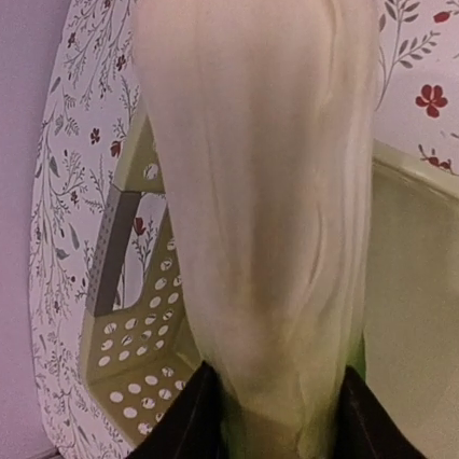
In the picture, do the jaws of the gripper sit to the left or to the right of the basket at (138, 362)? Right.
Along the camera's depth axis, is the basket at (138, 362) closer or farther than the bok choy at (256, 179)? Farther.
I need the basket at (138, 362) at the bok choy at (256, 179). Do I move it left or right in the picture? Right.
